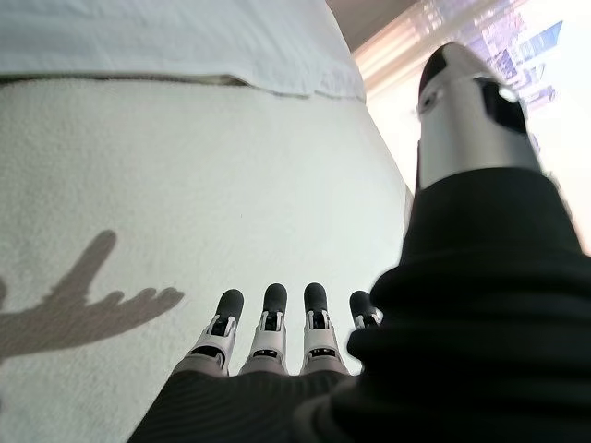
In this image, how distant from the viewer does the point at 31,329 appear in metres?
0.247

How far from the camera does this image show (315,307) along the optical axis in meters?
0.147

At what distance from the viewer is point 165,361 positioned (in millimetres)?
276
